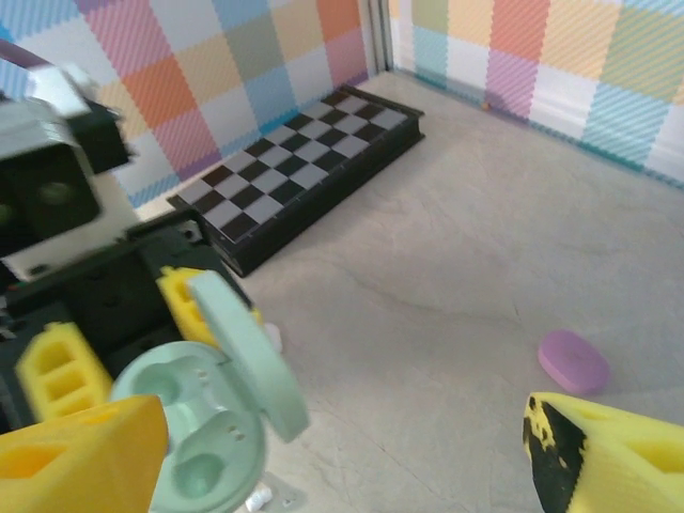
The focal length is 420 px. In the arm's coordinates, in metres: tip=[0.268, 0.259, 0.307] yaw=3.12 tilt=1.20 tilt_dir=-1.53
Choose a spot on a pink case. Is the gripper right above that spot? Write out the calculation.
Pink case: at (571, 360)
Where the gripper would land: below the image
Error right in the image ≈ 0.161 m
Error up in the image ≈ 0.142 m
Image right, in the arm's axes = (cos(yaw), sin(yaw)) = (cos(3.12), sin(3.12)) = (-1.000, 0.022)
Image up, in the arm's axes = (-sin(yaw), cos(yaw)) = (-0.022, -1.000)
Move = error right × image right + error up × image up = 0.161 × (-1.000, 0.022) + 0.142 × (-0.022, -1.000) = (-0.164, -0.138) m
New position = tip + move = (0.268, 0.259) + (-0.164, -0.138) = (0.104, 0.121) m
Length of the move = √((-0.164)² + (-0.138)²) = 0.214 m
Lined up (within 0.02 m)? 0.214 ≥ 0.02, so no
